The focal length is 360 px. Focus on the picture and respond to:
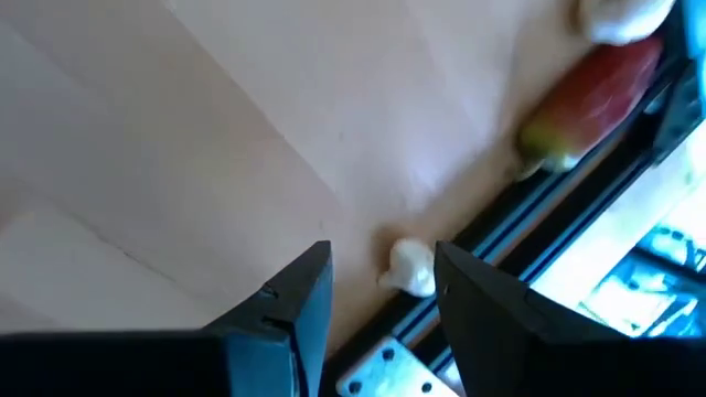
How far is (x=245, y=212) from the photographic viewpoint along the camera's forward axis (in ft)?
0.633

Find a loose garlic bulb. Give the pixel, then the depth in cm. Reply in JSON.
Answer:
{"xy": [410, 268], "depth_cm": 22.6}

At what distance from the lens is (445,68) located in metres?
0.210

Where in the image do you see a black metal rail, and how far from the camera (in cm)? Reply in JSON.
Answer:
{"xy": [519, 238], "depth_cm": 26.2}

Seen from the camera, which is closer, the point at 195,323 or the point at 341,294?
the point at 195,323

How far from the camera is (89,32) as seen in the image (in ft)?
0.474

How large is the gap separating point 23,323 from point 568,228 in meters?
0.341

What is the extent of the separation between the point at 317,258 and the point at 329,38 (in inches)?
5.13

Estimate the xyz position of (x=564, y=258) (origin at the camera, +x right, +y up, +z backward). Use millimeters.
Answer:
(171, -50, -288)

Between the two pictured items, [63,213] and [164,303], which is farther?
[164,303]

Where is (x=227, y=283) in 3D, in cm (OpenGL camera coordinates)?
(-7.0, -4.9, -20.3)

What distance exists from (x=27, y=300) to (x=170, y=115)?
11.0 cm

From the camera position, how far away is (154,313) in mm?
192

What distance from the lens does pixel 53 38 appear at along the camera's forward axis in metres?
0.141

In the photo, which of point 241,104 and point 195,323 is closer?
point 241,104

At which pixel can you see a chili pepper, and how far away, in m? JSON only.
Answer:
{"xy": [591, 94], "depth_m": 0.230}

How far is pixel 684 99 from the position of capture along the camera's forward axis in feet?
0.888

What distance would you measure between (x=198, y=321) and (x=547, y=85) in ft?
0.880

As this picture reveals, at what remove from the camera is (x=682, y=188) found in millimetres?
336

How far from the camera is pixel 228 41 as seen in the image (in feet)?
0.539
